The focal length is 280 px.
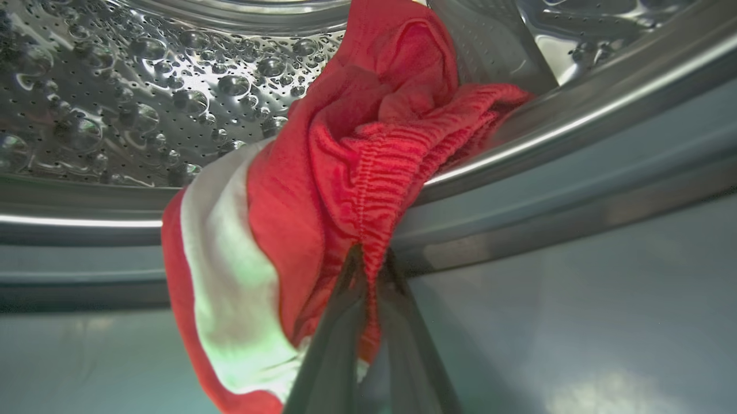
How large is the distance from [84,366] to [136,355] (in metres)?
0.01

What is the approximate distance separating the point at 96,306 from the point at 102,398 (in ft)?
0.09

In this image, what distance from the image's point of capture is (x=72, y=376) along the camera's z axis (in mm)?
75

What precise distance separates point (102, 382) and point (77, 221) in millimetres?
55

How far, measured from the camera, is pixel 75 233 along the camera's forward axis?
0.305ft

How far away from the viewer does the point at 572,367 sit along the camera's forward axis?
6.6cm

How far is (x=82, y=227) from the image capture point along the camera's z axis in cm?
9.5

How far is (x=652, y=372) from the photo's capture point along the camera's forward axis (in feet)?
0.19

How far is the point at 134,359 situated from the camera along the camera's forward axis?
86 millimetres

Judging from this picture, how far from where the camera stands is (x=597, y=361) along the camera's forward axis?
2.52 inches

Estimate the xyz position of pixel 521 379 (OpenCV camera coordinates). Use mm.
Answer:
(39, 44, 71)

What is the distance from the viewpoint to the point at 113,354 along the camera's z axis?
8.3 centimetres

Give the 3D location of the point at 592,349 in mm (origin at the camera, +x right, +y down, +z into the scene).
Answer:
(53, 34, 65)

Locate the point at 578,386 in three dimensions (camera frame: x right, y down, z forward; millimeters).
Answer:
(49, 42, 64)

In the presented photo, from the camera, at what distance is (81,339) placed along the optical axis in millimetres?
81
